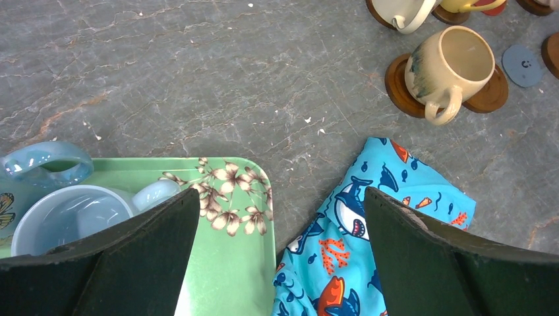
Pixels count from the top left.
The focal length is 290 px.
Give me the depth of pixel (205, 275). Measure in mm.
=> Pixel (205, 275) is at a depth of 322 mm.
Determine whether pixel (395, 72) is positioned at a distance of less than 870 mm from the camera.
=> yes
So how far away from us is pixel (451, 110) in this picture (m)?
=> The distance between the lens and pixel (451, 110) is 0.35 m.
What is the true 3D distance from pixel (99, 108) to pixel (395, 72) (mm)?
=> Taking depth into account, pixel (99, 108) and pixel (395, 72) are 418 mm apart.
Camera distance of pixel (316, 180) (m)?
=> From where the picture was taken, pixel (316, 180) is about 0.38 m away.
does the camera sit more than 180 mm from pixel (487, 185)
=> yes
